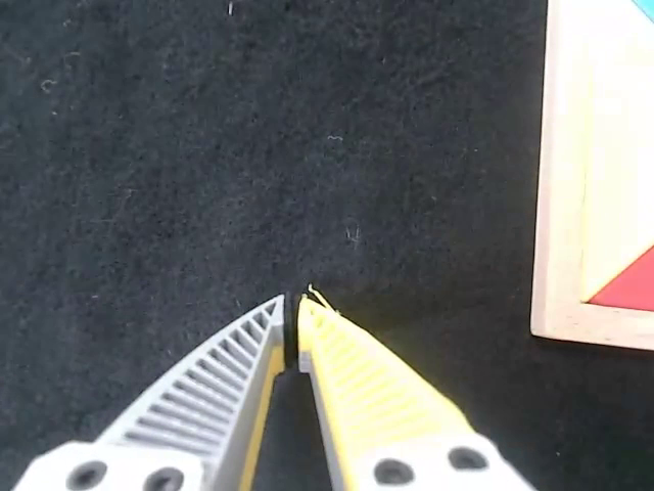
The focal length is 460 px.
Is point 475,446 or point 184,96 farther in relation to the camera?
point 184,96

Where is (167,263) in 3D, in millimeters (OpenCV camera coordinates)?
(-45, 7, 140)

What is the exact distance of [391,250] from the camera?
137 mm

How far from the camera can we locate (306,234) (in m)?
0.14

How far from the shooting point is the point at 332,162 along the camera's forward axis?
0.14 meters

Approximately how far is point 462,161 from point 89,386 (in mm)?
128

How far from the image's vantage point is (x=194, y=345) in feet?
0.45

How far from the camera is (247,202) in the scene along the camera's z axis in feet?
0.46

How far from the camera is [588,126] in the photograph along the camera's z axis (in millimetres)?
137

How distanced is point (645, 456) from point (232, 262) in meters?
0.13

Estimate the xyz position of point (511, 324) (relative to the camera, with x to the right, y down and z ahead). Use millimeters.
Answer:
(56, 24, 133)

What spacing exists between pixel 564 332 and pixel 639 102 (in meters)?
0.07

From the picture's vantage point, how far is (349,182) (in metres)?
0.14

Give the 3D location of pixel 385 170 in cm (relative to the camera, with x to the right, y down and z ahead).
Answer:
(2.1, -2.1, 13.9)

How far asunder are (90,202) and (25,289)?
0.107ft

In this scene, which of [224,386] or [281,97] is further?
[281,97]

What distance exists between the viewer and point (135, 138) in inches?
5.68

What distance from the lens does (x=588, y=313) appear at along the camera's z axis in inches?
5.16

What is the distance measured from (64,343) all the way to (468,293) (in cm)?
12.0

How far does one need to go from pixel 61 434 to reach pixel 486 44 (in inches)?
6.75
